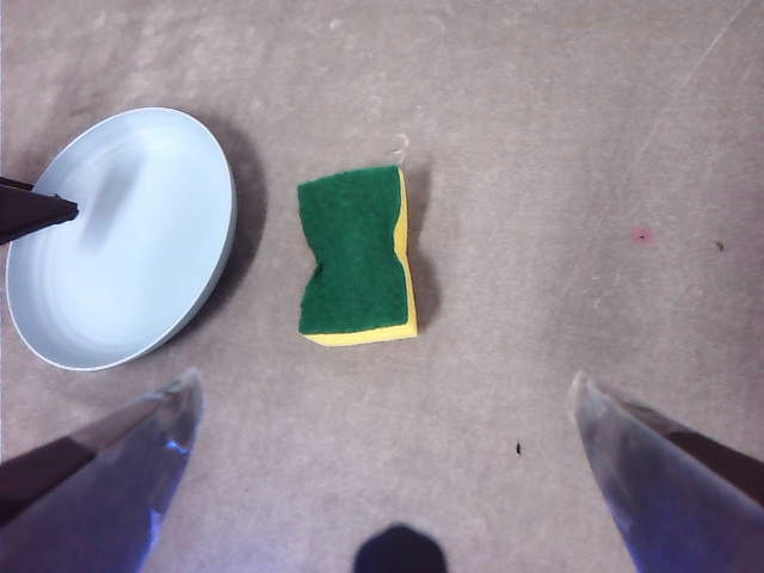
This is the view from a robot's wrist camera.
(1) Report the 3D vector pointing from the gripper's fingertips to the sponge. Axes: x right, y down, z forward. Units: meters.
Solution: [-0.018, -0.022, 0.169]
